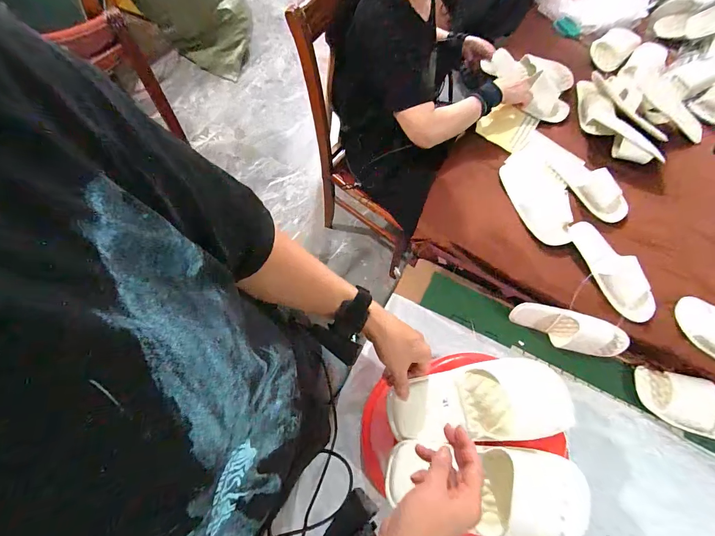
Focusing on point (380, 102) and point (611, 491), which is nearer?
point (611, 491)

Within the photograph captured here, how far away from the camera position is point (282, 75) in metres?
2.044

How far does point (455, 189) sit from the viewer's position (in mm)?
818

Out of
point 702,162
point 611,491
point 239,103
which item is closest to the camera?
point 611,491

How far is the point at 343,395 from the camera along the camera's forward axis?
713mm

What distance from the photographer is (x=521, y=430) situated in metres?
0.469

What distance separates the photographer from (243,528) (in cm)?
27.6

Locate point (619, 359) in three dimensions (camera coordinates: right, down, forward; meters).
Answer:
(0.606, 0.212, 0.775)

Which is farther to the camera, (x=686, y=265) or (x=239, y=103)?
(x=239, y=103)

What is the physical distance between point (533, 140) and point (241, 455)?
101.3 cm

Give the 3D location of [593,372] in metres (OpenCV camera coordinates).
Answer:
(0.536, 0.238, 0.760)

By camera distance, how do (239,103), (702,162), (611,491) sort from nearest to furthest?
(611,491), (702,162), (239,103)

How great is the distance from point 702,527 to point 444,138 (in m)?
0.986

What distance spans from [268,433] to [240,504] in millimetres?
55

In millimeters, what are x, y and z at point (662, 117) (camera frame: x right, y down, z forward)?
(869, -430, 954)

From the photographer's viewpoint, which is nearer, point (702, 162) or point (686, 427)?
point (686, 427)

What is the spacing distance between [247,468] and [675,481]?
2.954 feet

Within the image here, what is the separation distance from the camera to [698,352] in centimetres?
70.9

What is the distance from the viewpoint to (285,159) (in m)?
1.833

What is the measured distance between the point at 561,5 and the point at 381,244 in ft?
3.554

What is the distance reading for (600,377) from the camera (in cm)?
75.8

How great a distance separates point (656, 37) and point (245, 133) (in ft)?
6.118

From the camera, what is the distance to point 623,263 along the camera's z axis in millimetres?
742
